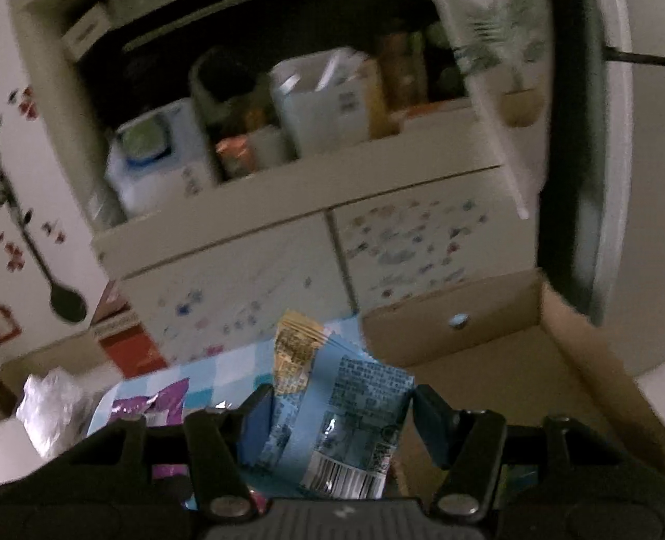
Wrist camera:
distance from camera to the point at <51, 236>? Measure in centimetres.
82.4cm
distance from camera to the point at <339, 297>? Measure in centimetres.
46.2cm
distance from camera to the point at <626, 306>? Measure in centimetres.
42.8cm
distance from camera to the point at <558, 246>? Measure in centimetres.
53.2cm
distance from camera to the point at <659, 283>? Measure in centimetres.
41.3cm
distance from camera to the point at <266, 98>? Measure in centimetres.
42.1cm
